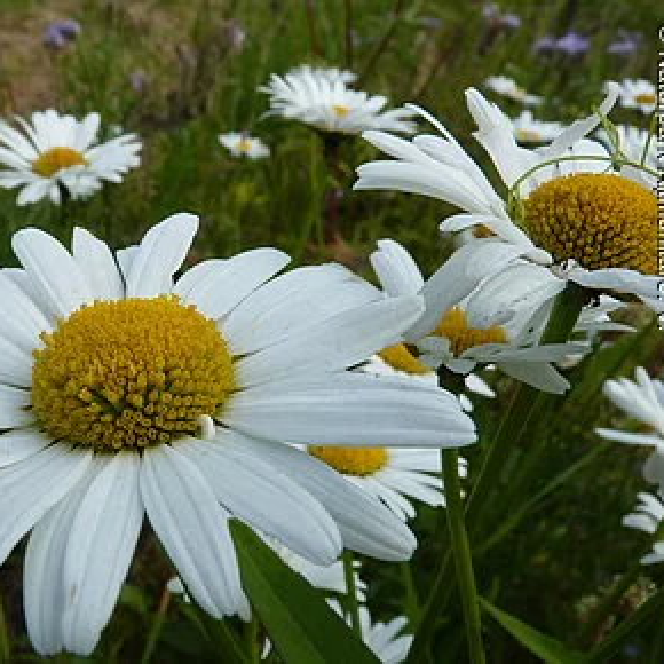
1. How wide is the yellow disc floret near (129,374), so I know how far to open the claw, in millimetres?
17 millimetres
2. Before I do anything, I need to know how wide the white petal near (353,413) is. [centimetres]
0.5 centimetres
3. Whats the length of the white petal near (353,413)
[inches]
0.8 inches
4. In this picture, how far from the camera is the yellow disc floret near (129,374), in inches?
5.2 inches
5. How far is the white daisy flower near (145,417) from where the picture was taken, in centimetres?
13.1 centimetres
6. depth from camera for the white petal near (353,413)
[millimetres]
122 millimetres
